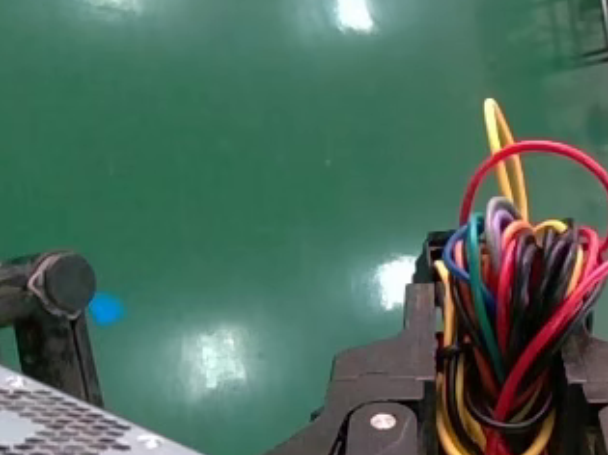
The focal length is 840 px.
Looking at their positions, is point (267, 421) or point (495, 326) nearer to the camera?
point (495, 326)

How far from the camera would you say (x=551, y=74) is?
2903mm

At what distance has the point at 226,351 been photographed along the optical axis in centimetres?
166.2

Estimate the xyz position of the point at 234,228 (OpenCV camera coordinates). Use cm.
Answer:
(-13.1, 0.5, 172.0)

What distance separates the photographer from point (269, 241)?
178.8cm

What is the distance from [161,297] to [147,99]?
363 mm

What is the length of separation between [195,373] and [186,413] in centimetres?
7.7

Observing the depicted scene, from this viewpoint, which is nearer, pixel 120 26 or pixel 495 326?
pixel 495 326

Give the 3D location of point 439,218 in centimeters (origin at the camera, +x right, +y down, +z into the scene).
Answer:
(37.1, -2.3, 227.5)

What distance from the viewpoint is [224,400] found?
1638 millimetres

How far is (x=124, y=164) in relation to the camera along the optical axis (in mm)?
1556

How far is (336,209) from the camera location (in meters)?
1.965

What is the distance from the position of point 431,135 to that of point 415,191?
18.4 centimetres

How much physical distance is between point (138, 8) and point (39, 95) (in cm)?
27.9

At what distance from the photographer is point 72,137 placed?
58.63 inches

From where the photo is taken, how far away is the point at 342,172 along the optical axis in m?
1.997

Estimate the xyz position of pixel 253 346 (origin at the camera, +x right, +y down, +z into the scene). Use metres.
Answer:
(-0.096, 0.241, 1.715)

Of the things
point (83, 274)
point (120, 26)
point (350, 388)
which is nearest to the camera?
point (350, 388)

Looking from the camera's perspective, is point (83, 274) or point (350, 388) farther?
point (83, 274)

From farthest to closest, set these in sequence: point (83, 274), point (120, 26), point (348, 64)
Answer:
point (348, 64) > point (120, 26) > point (83, 274)

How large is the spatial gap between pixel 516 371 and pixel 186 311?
150.2 centimetres

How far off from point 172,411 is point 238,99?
2.110 feet

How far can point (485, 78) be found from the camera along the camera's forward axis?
256.2 cm
